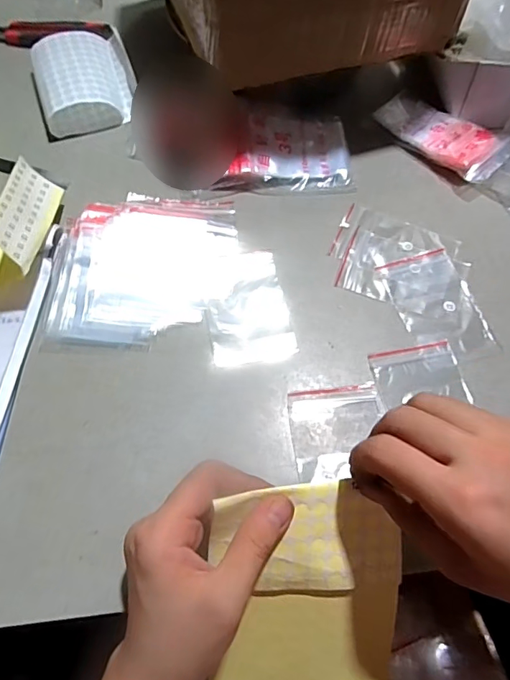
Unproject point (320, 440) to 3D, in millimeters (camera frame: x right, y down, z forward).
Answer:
(49, 75, 348)

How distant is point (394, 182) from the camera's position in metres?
0.470

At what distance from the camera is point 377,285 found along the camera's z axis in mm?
413

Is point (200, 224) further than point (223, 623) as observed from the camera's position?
Yes

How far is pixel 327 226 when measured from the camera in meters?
0.443

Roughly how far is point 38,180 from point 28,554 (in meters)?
0.309

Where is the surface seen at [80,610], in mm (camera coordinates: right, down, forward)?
(-110, 169, 293)

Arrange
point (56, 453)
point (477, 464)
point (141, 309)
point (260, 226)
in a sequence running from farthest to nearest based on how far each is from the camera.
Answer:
point (260, 226), point (141, 309), point (56, 453), point (477, 464)

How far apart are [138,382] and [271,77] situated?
11.48 inches

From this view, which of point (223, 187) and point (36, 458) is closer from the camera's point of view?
point (36, 458)

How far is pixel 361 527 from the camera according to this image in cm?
29.3

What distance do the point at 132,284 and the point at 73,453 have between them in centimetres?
14.5

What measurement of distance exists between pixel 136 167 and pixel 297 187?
0.543ft

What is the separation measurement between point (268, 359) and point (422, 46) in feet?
1.084

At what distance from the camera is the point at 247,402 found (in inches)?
14.32

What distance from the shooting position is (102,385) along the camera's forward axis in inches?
14.28

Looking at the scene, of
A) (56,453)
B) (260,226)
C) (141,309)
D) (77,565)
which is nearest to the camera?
(77,565)

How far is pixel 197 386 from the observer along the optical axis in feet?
1.203

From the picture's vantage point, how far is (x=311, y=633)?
311 mm

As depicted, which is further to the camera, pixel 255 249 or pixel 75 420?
pixel 255 249

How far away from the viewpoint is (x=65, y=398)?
357 mm

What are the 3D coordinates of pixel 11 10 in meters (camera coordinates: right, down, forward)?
(-0.312, -0.422, 0.598)

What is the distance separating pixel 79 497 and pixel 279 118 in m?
0.398
